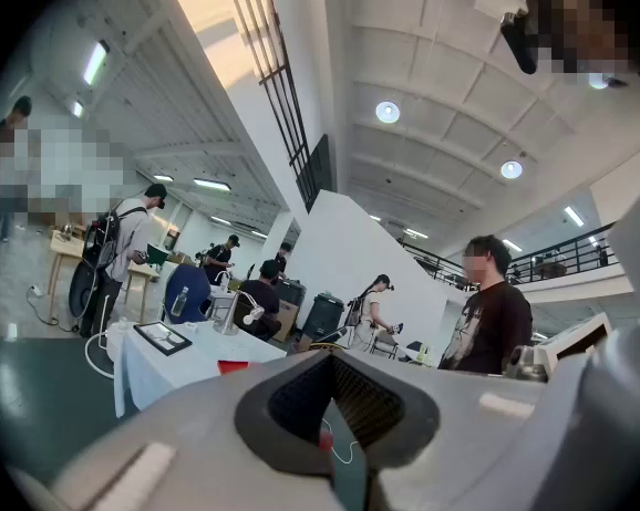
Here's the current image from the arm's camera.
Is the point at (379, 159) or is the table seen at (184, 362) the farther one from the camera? point at (379, 159)
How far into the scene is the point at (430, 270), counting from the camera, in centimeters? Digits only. 461.2
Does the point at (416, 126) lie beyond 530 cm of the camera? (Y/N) N.
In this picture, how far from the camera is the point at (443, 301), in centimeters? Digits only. 316.4
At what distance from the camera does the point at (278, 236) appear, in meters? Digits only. 3.153
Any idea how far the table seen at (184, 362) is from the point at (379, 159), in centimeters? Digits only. 584.0
